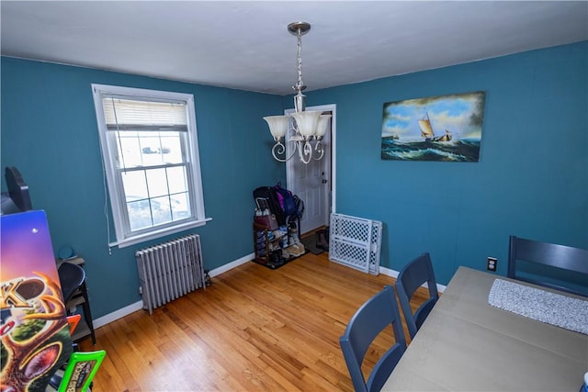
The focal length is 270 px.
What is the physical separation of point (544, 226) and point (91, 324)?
386cm

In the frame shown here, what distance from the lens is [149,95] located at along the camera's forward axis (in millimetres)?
2572

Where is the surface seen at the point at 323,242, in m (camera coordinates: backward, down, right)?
(-4.23, 0.74, 0.47)

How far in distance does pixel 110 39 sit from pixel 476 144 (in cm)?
294

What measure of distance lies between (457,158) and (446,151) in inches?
4.8

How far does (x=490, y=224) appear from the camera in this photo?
8.18ft

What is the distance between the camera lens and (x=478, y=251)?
258 centimetres

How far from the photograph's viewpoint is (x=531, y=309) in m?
1.35

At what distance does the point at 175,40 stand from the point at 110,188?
1.48m

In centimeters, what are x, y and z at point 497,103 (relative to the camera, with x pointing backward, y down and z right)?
(-231, -80, 176)

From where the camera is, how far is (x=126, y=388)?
183 cm

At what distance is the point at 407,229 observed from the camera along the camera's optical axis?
3043 millimetres

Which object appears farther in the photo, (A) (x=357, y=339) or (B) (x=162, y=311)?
(B) (x=162, y=311)

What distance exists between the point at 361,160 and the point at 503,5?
2.02m

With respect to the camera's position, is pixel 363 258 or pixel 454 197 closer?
pixel 454 197

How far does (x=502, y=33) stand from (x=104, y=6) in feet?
7.54

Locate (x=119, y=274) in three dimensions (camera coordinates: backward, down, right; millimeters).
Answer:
(-2568, 751, -1674)

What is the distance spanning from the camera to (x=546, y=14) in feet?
4.84

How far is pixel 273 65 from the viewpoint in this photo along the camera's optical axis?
229 centimetres

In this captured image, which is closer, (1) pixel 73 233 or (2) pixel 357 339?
(2) pixel 357 339

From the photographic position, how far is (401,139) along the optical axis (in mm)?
2904

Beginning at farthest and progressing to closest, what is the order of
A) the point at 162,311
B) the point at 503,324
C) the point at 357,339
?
1. the point at 162,311
2. the point at 503,324
3. the point at 357,339

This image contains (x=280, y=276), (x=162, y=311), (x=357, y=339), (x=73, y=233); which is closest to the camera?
(x=357, y=339)
